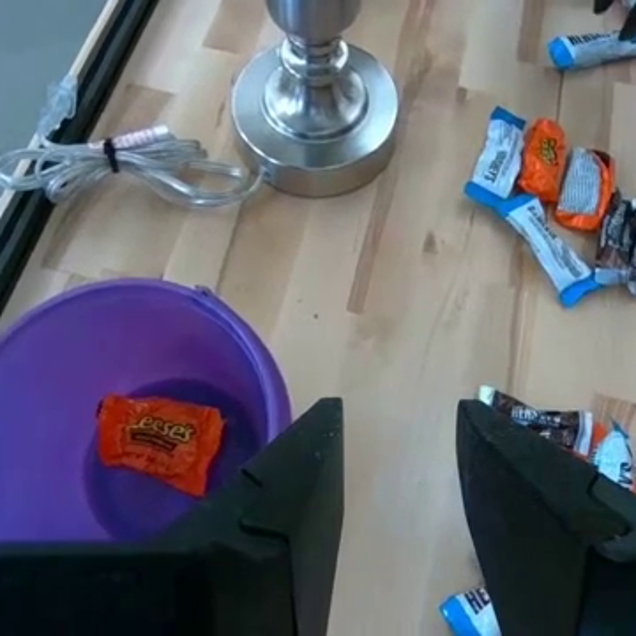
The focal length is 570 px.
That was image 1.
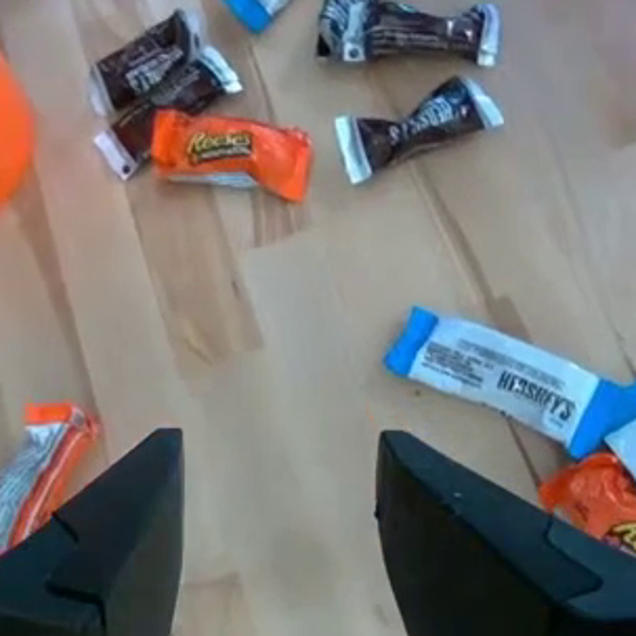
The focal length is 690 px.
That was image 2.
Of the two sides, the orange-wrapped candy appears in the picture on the left.
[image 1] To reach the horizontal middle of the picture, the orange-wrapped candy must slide right.
